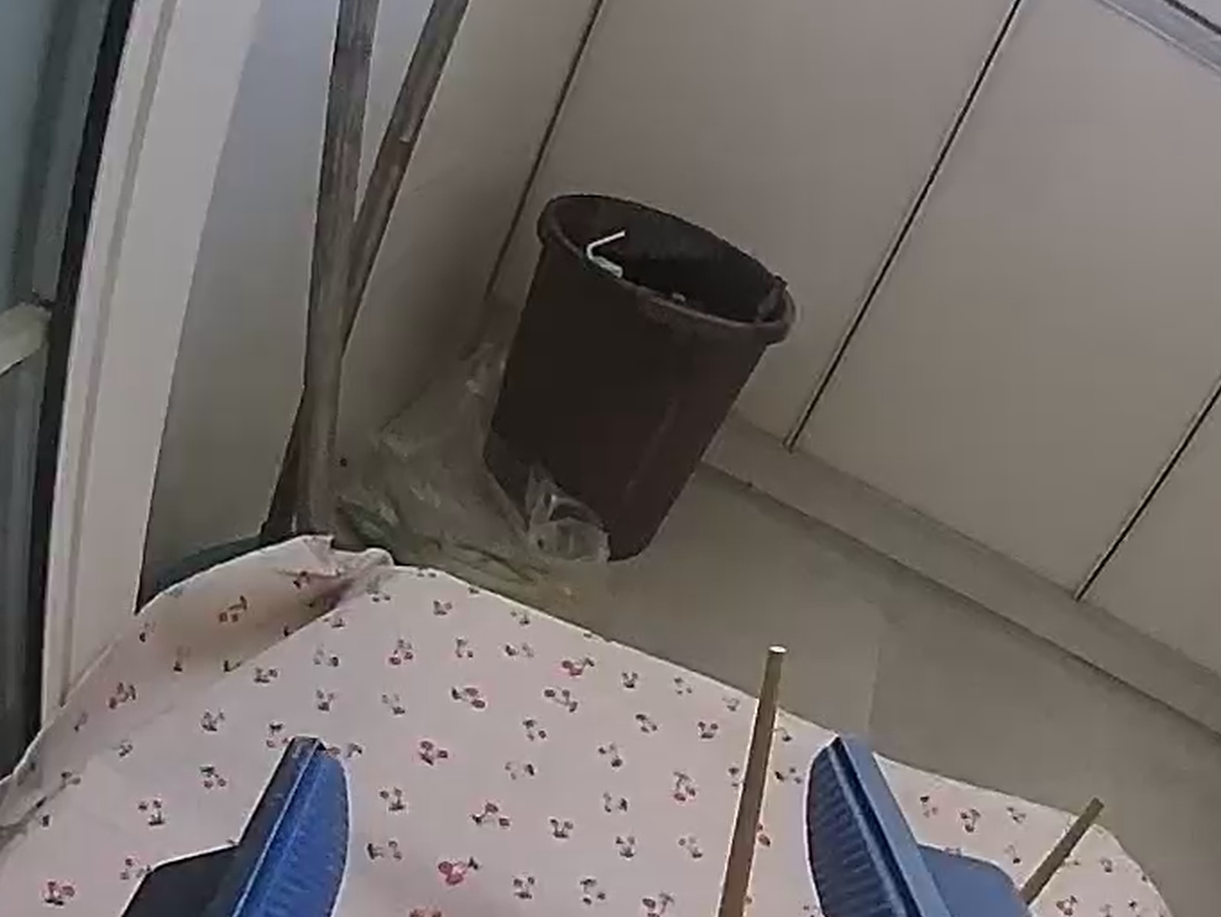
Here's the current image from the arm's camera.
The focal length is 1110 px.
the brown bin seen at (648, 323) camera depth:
95.9 centimeters.
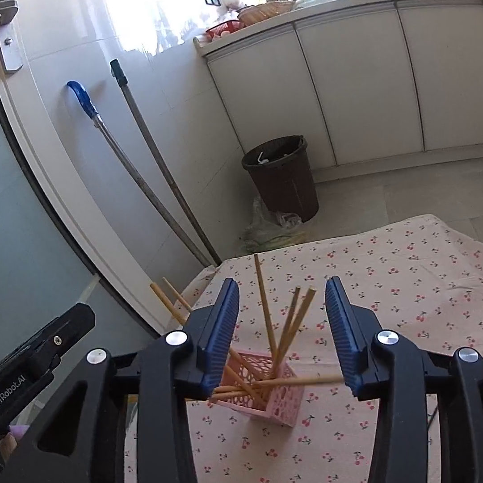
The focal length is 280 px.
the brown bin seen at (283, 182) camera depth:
98.0 centimeters.
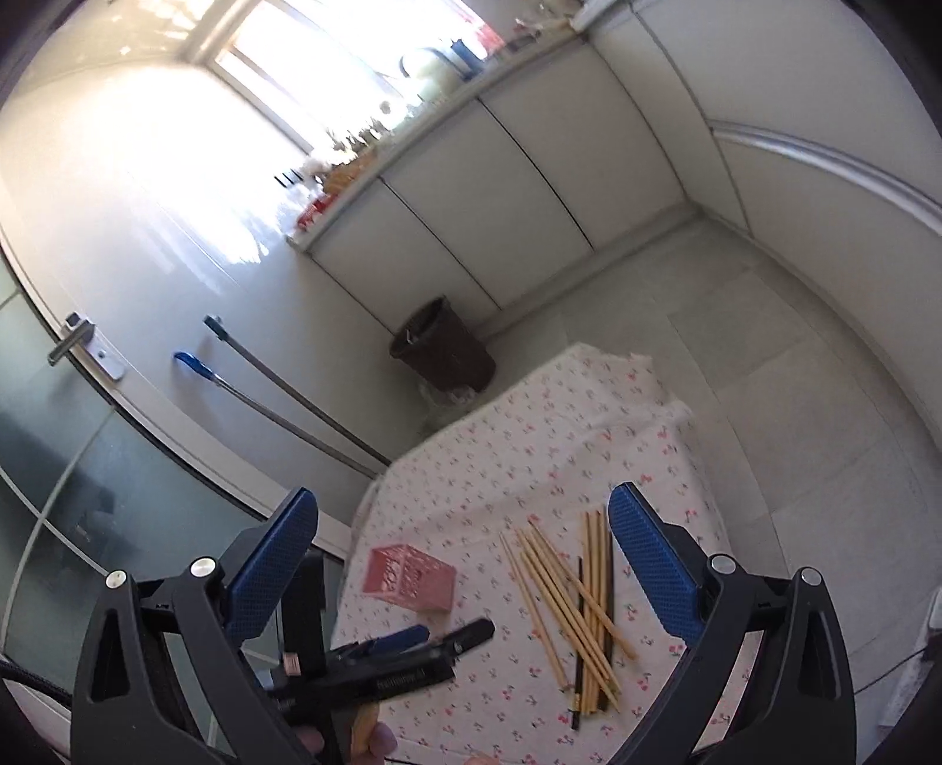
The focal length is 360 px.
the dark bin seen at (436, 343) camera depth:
109.8 centimeters.
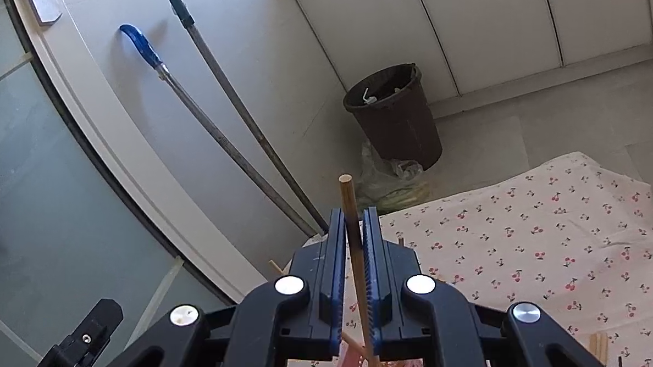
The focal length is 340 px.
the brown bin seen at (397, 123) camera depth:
98.4 centimeters.
